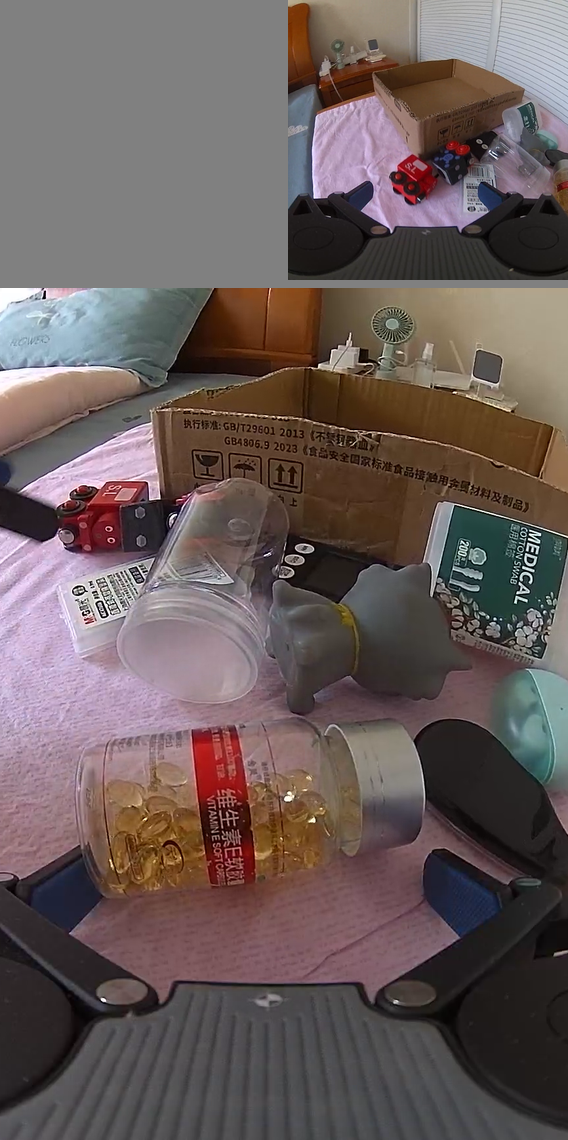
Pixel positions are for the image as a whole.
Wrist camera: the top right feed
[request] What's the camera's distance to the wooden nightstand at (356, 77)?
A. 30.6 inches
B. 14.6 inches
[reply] A. 30.6 inches
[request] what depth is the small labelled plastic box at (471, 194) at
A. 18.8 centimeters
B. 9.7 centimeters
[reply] A. 18.8 centimeters
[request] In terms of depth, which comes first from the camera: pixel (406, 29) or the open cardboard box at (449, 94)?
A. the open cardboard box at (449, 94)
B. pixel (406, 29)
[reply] A. the open cardboard box at (449, 94)
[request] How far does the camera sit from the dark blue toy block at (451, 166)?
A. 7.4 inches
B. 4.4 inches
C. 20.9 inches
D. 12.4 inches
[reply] A. 7.4 inches
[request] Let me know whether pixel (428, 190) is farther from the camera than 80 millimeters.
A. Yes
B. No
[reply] A. Yes
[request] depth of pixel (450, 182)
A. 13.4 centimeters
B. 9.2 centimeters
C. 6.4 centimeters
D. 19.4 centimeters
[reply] D. 19.4 centimeters
